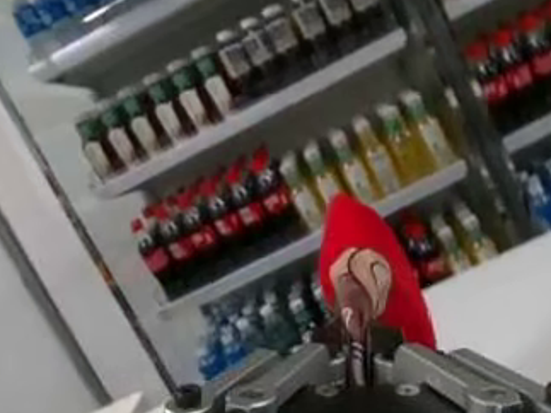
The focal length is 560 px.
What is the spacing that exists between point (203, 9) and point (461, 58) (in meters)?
0.76

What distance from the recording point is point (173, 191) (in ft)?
5.89

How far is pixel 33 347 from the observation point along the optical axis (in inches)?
89.55

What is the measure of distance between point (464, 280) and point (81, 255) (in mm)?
1887

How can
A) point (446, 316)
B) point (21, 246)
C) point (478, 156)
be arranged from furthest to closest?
1. point (21, 246)
2. point (478, 156)
3. point (446, 316)

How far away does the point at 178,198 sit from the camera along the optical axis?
1581 mm

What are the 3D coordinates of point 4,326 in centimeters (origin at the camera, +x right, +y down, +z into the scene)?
(-104.5, 46.5, 227.1)

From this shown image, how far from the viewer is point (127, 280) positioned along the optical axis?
1.49 m

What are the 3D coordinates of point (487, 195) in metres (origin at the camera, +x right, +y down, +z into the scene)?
(0.519, -0.027, 1.341)

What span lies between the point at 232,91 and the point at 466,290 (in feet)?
3.24

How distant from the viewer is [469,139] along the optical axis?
50.22 inches

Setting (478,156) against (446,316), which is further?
(478,156)

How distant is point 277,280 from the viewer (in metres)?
1.71

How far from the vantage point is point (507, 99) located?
134.5 centimetres

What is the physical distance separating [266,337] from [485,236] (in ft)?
2.07

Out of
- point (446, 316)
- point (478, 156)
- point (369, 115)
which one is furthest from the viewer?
point (369, 115)

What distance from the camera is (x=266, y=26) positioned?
1392 millimetres

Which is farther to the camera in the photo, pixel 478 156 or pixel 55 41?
pixel 55 41

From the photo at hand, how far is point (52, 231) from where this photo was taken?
2.24 m

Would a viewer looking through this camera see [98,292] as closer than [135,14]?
No

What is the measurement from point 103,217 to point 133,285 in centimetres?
20.0

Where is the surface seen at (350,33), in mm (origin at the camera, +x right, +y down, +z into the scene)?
(190, -434, 1396)

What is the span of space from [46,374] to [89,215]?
1.12 meters
